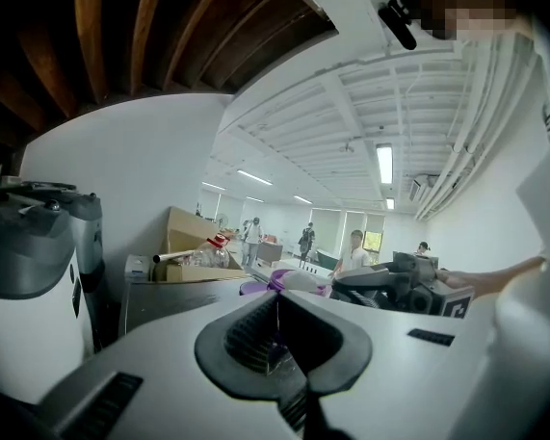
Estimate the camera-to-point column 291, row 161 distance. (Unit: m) 3.11 m from the camera.
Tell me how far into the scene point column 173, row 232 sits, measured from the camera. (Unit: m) I'd estimate 1.09 m.
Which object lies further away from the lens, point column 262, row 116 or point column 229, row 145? Point column 229, row 145 is further away.
